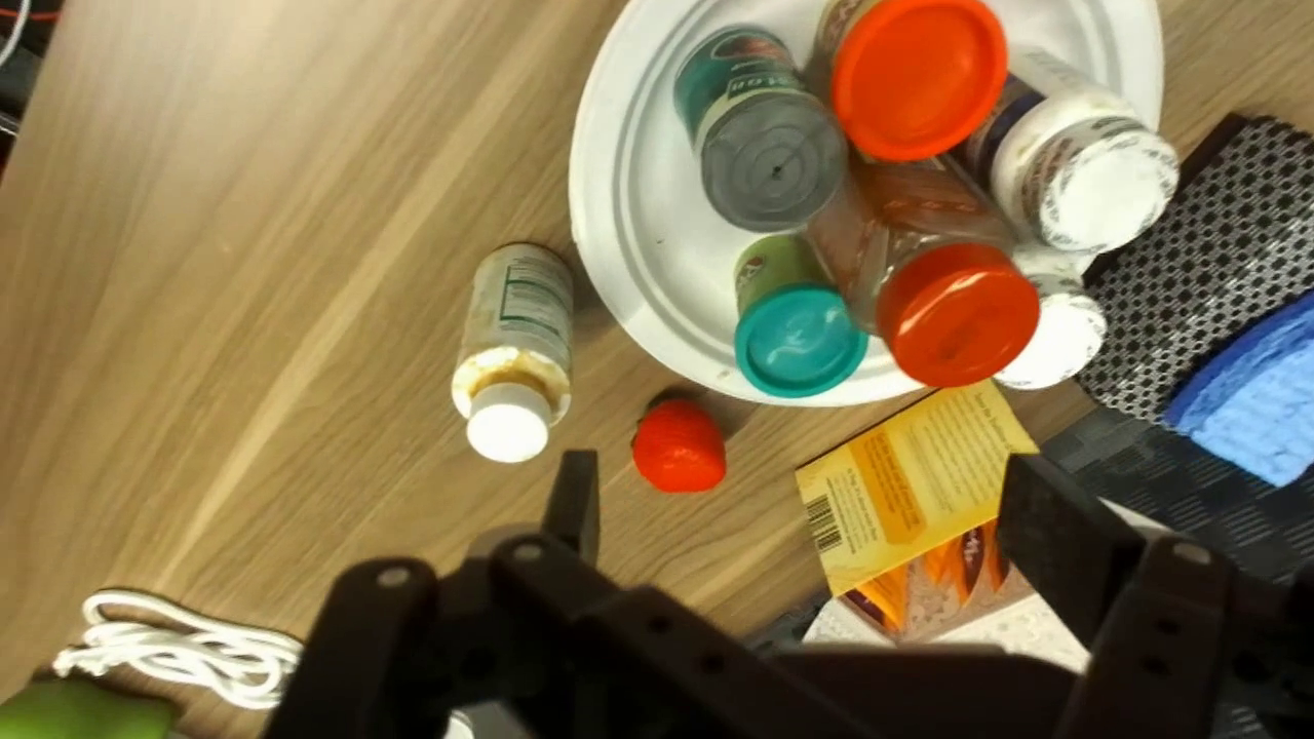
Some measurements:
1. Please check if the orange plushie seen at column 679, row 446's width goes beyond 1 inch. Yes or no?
yes
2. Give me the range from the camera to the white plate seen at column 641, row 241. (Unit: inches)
11.9 inches
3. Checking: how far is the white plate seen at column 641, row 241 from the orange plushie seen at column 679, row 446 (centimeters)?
9.6 centimeters
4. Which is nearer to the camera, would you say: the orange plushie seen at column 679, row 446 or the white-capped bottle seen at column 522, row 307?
the white-capped bottle
